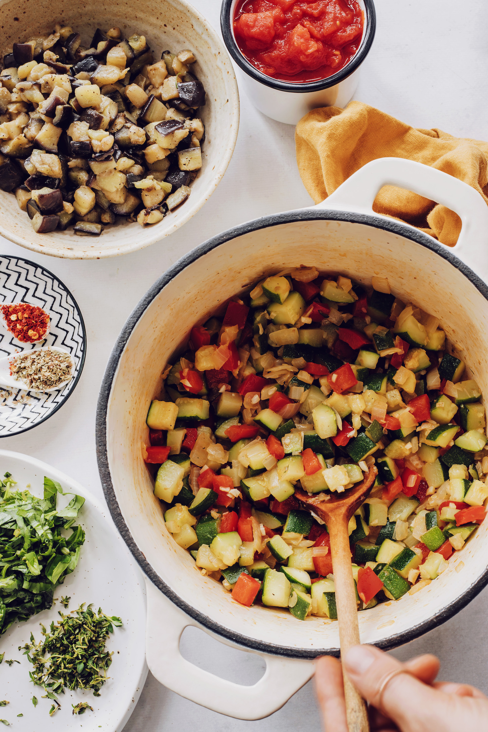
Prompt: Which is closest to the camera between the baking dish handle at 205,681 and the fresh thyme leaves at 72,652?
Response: The baking dish handle

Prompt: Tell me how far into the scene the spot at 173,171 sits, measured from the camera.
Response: About 49.0 centimeters

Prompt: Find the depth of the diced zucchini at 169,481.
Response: About 44.6 centimeters

